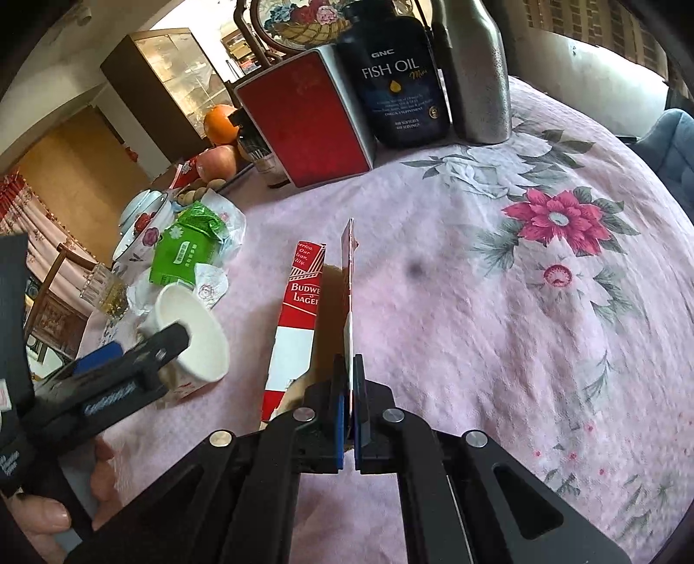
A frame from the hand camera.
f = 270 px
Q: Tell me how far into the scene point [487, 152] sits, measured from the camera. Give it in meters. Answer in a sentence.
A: The estimated depth of point [487, 152] from the camera is 0.211 m.
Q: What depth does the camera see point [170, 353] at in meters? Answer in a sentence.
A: The distance between the lens and point [170, 353] is 0.120 m.
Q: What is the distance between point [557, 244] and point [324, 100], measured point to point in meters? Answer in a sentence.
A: The distance of point [557, 244] from point [324, 100] is about 0.221 m.
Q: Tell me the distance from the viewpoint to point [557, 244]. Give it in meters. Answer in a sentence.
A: The scene depth at point [557, 244] is 0.133 m.
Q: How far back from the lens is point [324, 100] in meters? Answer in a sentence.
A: Point [324, 100] appears at a camera distance of 0.193 m.
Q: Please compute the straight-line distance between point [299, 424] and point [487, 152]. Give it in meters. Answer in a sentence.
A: Point [299, 424] and point [487, 152] are 0.274 m apart.
